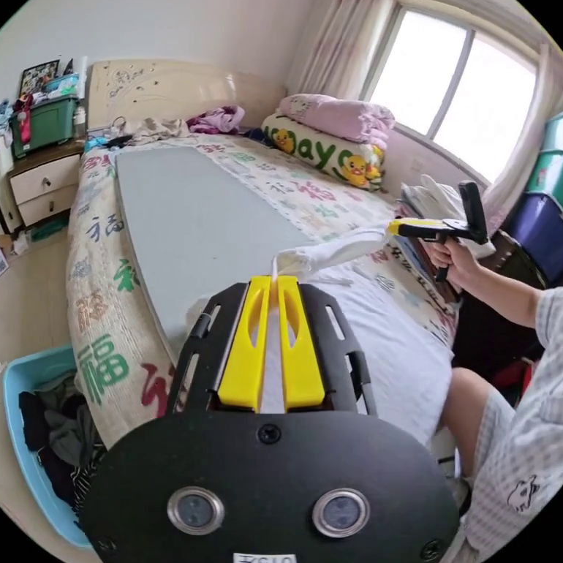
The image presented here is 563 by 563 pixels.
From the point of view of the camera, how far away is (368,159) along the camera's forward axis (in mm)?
1089

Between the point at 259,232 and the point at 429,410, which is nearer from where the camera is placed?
the point at 429,410

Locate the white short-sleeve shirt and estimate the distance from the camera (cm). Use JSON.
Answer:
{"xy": [390, 354], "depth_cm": 36.6}

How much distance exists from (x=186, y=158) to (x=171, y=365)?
952mm

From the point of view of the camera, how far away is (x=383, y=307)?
1.571 feet

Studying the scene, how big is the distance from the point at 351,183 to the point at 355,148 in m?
0.24

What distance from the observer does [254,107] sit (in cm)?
162.0

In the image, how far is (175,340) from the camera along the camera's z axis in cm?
28.5

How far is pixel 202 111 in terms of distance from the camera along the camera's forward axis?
1338 millimetres

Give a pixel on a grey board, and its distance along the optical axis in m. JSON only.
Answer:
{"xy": [191, 222], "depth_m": 0.490}

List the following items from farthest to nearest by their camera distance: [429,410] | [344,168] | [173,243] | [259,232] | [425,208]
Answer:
[344,168], [425,208], [259,232], [173,243], [429,410]

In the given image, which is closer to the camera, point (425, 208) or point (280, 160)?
point (425, 208)

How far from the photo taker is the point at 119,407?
0.20m

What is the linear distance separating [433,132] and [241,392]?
2143 mm

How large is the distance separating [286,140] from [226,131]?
533 millimetres

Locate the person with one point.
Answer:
(542, 390)

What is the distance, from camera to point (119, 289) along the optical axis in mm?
324

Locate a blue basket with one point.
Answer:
(31, 420)

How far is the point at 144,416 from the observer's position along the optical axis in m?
0.21

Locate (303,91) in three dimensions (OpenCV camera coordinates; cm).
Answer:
(24.1, -187.2, 148.7)

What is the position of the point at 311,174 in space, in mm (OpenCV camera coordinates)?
(185, -649, 1142)
